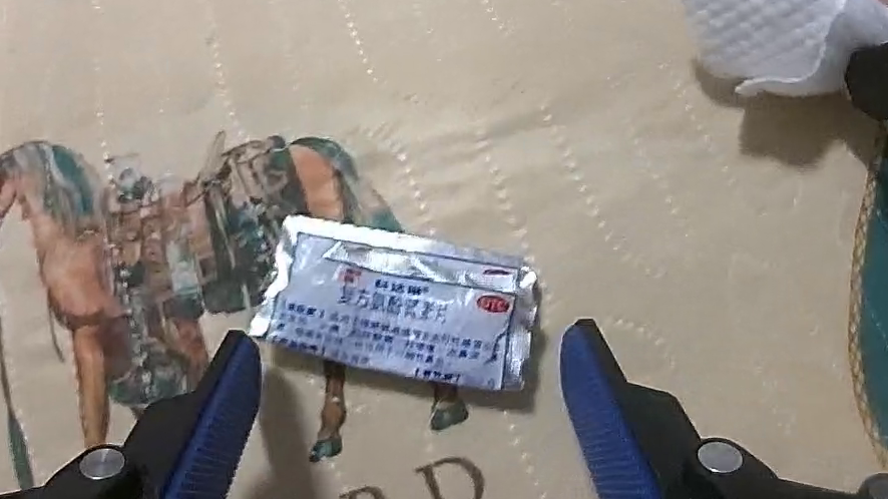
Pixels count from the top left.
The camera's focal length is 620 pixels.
Splitting the photo down the middle, which half would be wrong to throw away if the white tissue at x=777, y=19 is needed, right or left?
Answer:
Right
Which direction word would guide someone correctly about where the white tissue is relative to the foil wrapper, left or right?
Answer:
Right
Discarding the one that sits lower in the picture, which of the foil wrapper or the white tissue is kept?
Answer:
The white tissue
With y measured upward from the image's bottom edge, is the y of the white tissue greater than the y of the foil wrapper?
Answer:
Yes
